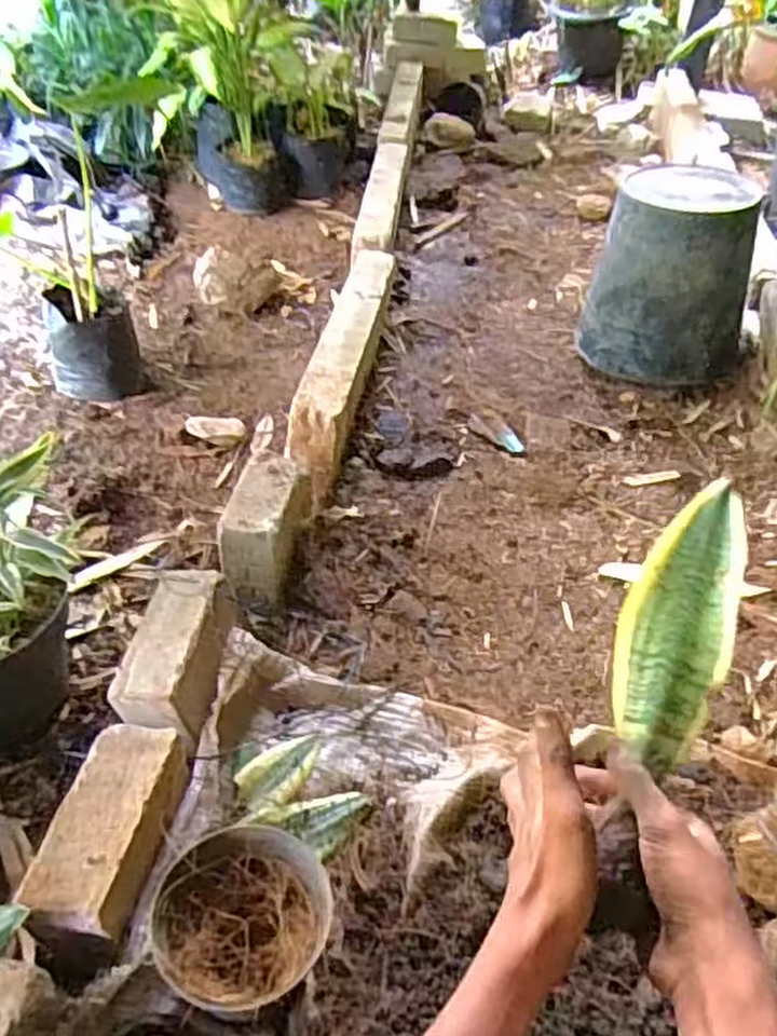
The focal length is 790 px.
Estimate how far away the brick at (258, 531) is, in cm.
108.2
